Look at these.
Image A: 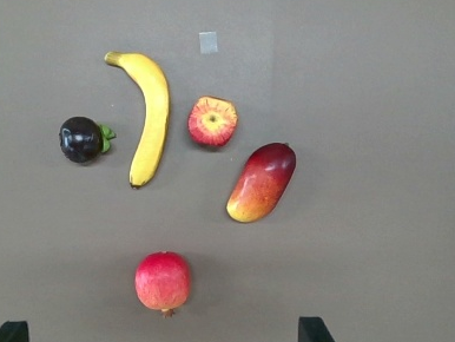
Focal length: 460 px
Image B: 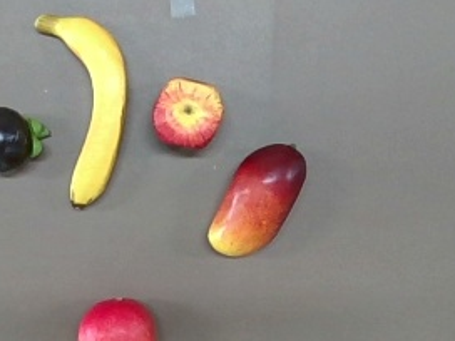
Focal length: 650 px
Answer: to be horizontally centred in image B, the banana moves right.
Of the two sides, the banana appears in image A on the left.
